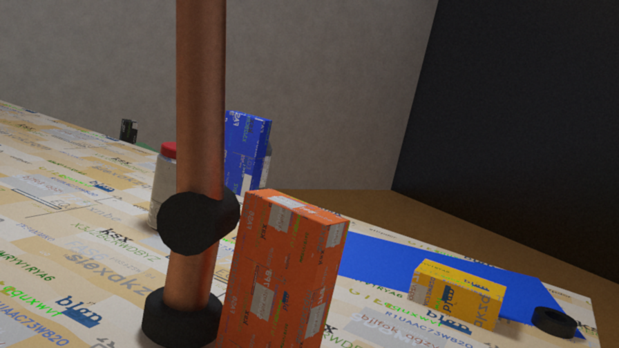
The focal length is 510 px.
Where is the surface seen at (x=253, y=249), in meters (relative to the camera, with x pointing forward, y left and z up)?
(0.479, 0.053, -0.071)

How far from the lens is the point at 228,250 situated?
78.6 centimetres

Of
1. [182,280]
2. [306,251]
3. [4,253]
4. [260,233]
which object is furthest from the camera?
[4,253]

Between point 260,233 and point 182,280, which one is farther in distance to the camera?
point 182,280

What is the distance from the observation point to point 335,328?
617 millimetres

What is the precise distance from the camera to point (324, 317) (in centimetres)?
47.4

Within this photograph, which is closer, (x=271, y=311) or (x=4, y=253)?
(x=271, y=311)

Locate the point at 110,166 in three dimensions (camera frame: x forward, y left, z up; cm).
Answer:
(110.6, 43.0, 1.6)

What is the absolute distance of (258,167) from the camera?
109.3 cm

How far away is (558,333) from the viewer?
72.9cm

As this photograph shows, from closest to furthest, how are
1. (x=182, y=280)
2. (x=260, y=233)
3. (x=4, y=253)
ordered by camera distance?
(x=260, y=233)
(x=182, y=280)
(x=4, y=253)

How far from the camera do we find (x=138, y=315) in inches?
21.70

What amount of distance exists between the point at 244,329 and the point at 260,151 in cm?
62.5

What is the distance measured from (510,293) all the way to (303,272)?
1.819ft

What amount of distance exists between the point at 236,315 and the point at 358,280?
319 mm

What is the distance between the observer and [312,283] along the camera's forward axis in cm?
44.1

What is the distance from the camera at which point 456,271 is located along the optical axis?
77.0 cm

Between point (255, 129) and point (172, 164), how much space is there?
0.321 m

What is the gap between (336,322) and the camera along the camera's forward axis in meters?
0.632

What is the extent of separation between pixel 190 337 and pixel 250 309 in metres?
0.072

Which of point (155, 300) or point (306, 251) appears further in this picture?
point (155, 300)

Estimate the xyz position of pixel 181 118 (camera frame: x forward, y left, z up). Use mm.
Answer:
(482, 120, 52)

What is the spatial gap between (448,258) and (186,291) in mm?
613
